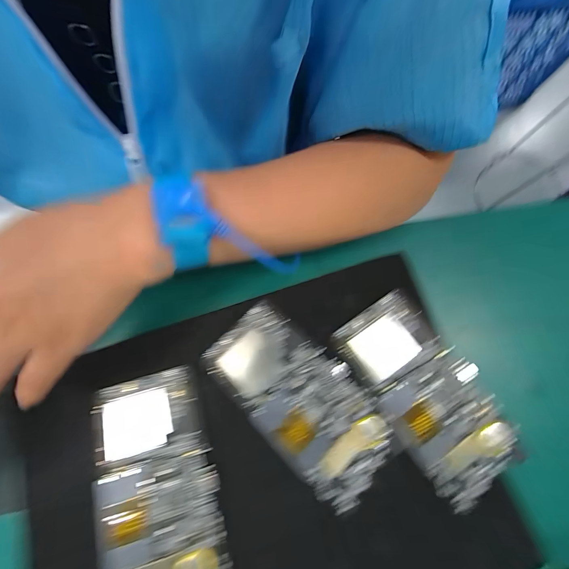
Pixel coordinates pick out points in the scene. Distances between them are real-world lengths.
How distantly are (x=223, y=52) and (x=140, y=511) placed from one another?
303mm

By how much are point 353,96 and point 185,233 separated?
126 millimetres

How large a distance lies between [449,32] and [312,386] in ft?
0.76

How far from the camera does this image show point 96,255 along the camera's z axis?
0.476 ft

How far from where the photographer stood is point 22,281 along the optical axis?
0.447 ft

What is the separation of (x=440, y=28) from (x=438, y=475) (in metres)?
0.28

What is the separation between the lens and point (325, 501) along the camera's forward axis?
19.7cm

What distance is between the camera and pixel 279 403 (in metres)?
0.21

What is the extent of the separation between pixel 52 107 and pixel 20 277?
0.10 m

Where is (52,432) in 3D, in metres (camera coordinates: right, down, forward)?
(-0.186, 0.118, 0.217)

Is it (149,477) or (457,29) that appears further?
(149,477)

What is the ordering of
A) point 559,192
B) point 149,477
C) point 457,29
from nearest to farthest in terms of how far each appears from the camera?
point 457,29 → point 149,477 → point 559,192

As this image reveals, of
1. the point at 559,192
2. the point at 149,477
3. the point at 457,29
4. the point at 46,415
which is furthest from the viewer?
the point at 559,192

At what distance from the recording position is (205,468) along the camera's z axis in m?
0.20

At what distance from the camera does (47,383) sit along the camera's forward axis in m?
0.16

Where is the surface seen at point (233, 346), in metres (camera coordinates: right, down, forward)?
(-0.042, 0.051, 0.224)

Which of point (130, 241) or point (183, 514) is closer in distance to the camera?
point (130, 241)

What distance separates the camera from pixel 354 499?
19.6 cm

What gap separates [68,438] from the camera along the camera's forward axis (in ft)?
0.72

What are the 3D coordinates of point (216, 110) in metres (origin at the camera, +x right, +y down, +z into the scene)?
(-0.045, -0.117, 0.183)

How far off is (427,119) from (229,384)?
0.23 m

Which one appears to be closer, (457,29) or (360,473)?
(457,29)

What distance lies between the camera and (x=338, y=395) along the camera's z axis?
0.22m
